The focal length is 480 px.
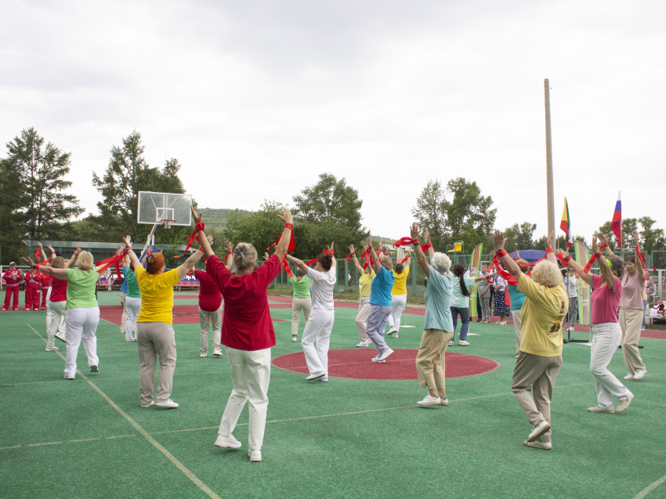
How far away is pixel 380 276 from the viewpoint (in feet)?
30.8

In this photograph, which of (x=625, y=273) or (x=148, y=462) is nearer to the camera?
(x=148, y=462)

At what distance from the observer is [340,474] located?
160 inches

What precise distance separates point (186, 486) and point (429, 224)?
2823 inches

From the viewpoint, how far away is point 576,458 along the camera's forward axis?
446 cm

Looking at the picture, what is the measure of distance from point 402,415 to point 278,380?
253 cm

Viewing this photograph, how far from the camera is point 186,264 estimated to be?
5.61m

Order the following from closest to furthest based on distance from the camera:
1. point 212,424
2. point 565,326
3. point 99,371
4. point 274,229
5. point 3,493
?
point 3,493
point 212,424
point 99,371
point 565,326
point 274,229

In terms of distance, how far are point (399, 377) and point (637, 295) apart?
4241 mm

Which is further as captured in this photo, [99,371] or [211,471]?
[99,371]

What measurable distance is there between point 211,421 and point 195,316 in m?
14.9

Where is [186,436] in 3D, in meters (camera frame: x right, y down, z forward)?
(-1.51, 1.92, 4.96)

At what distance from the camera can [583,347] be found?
38.0ft

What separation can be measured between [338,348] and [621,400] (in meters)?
6.21

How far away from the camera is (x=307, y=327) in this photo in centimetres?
775

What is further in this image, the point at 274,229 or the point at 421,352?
the point at 274,229

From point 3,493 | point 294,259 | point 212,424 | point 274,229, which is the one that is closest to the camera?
point 3,493

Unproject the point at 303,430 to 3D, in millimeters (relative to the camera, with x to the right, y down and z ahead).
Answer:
(-317, 1950, 5215)

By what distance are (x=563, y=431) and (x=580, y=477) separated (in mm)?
1297

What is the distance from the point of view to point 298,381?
7.64m

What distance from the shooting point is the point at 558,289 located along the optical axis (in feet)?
15.4

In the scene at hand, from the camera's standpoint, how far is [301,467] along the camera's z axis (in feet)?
13.8

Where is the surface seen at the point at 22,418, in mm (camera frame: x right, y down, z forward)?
(-3527, 1921, 5496)
